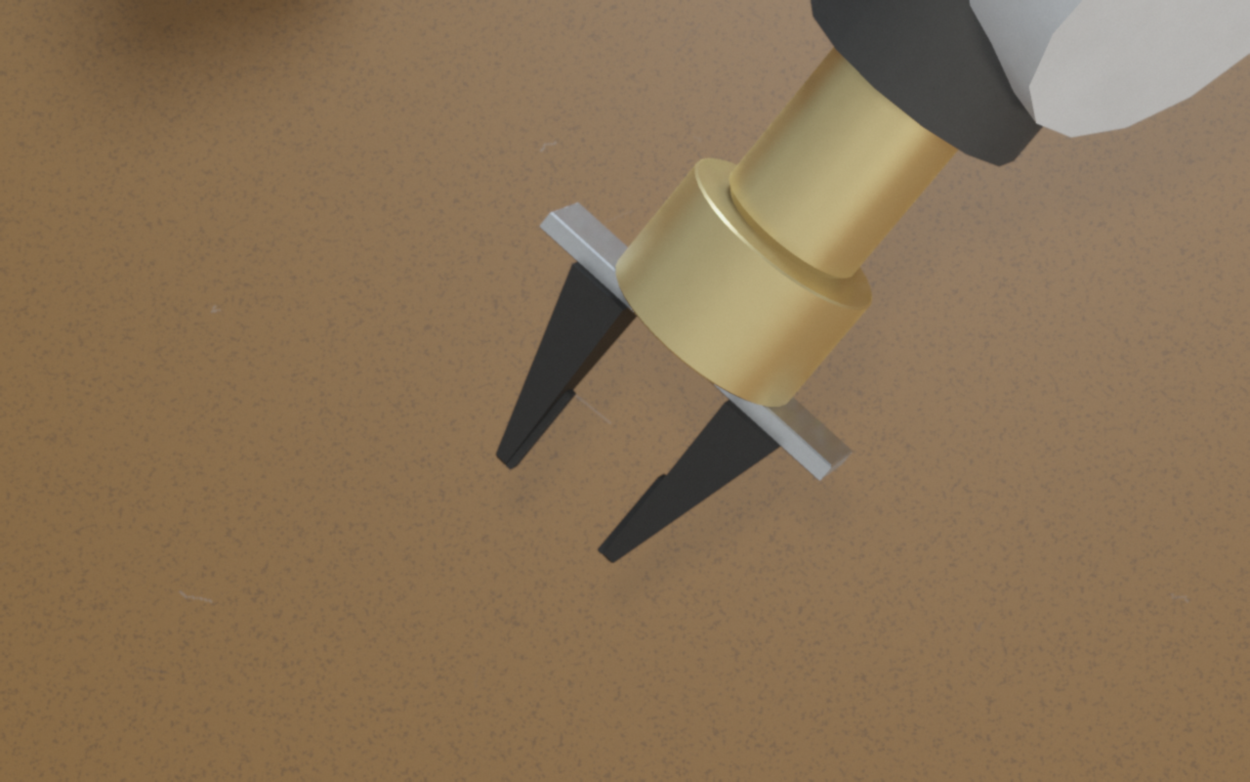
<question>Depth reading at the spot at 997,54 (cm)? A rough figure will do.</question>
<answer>Depth: 87 cm.</answer>
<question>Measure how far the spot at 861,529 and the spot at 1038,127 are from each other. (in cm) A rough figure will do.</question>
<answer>My estimate is 27 cm.</answer>
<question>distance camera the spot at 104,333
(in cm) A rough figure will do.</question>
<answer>119 cm, roughly.</answer>
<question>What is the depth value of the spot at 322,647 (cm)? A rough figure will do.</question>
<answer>Approximately 113 cm.</answer>
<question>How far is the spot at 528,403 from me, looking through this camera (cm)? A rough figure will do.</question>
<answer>Maybe 96 cm.</answer>
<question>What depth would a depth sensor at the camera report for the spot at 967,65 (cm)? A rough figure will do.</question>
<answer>The camera is 87 cm from the spot at 967,65.</answer>
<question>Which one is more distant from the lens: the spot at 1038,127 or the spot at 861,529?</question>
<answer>The spot at 861,529, I'd say.</answer>
